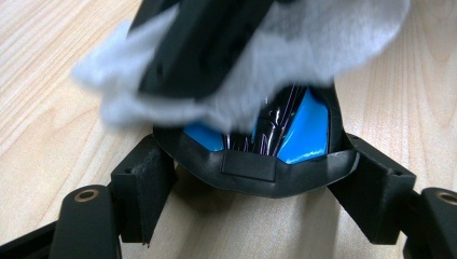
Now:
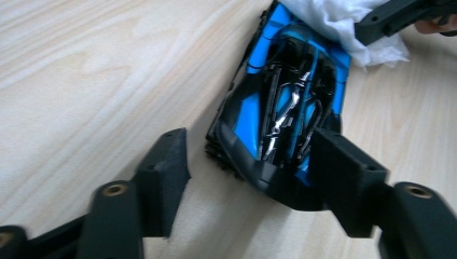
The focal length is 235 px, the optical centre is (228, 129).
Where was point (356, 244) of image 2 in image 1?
hidden
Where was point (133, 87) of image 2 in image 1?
[105, 127]
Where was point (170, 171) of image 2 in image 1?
on the gripper
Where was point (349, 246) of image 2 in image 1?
hidden
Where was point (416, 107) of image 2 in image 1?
out of view
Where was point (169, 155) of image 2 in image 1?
on the gripper
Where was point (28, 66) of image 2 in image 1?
[5, 141]
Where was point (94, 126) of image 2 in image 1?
[74, 181]
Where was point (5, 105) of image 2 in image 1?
out of view
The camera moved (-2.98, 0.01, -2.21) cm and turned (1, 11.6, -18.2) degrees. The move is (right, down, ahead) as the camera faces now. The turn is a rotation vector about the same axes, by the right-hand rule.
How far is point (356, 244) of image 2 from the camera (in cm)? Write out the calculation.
Same point in image 1: hidden, so can't triangulate
Depth by eye: about 12.8 cm
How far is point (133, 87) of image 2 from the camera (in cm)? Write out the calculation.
Same point in image 1: (105, 127)
Lens distortion: small
With the camera's turn undone = (105, 127) rotated by (-1, -11.6, 18.2) degrees = (45, 79)
Disparity in x = 45 - 133 = -88 px
Pixels from centre = 45 - 228 = -183 px
Depth = (focal length * move right - pixels from centre * move ahead) / disparity = (235 * (-2.98) - (-183) * (-2.21)) / (-88) = (-700.3 - 404.43) / (-88) = -1104.73 / (-88) = 12.6 cm
